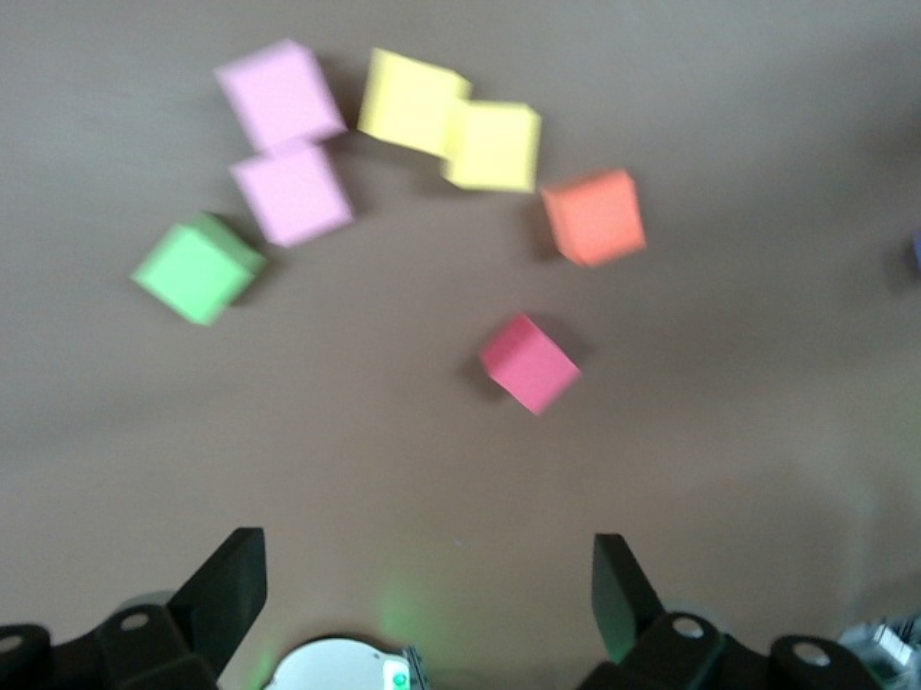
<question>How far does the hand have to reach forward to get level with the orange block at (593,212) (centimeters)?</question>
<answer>31.6 centimeters</answer>
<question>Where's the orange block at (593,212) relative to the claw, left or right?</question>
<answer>right</answer>
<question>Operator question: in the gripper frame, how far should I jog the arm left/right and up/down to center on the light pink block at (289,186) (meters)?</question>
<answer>0.124 meters to the left / 0.165 meters up</answer>
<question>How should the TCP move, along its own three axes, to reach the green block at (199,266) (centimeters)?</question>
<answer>20.0 centimeters to the left / 10.5 centimeters up / 28.4 centimeters forward</answer>
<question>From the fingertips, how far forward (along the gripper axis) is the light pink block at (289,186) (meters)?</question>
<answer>0.277 meters</answer>
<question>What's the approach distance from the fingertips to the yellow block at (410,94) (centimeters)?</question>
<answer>27.2 centimeters</answer>
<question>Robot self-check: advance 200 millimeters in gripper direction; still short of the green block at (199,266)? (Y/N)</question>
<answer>Y</answer>
